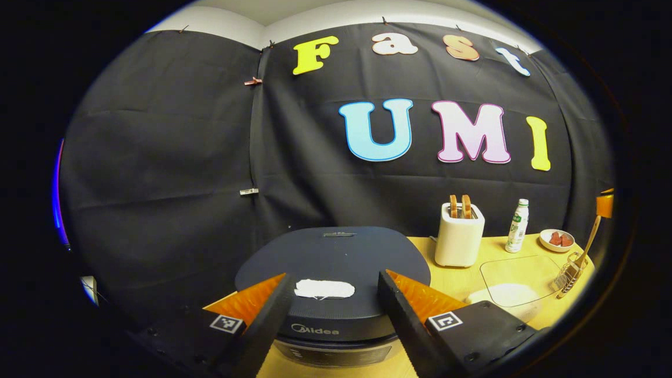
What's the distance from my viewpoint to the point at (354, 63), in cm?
74.3
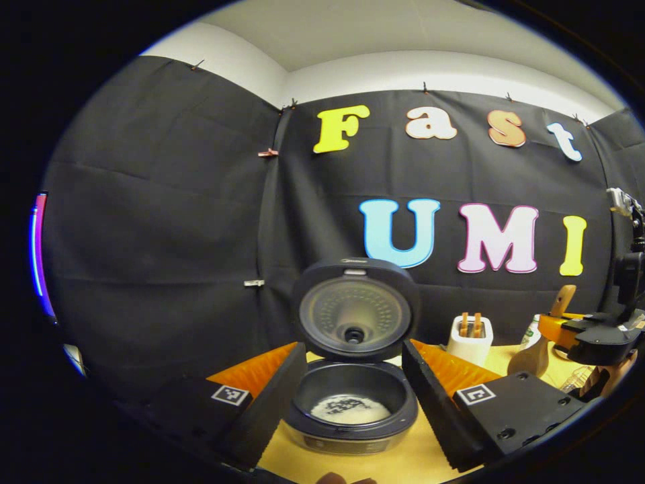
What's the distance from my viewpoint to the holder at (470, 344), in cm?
41.2
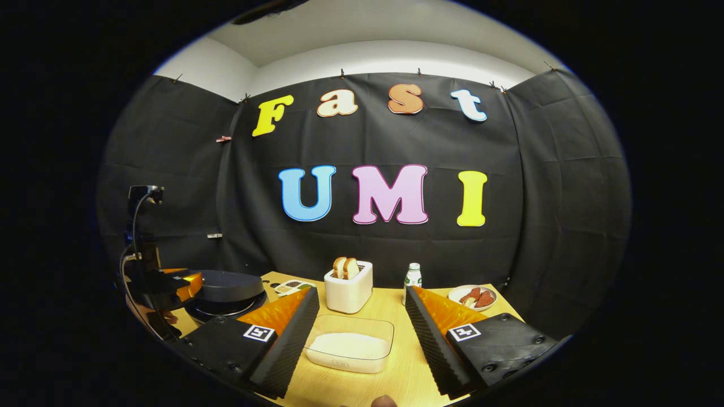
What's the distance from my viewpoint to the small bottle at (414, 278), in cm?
56.5
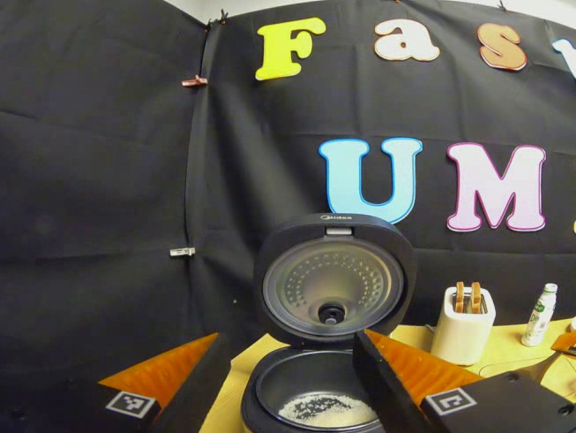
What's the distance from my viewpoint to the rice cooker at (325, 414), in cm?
36.0
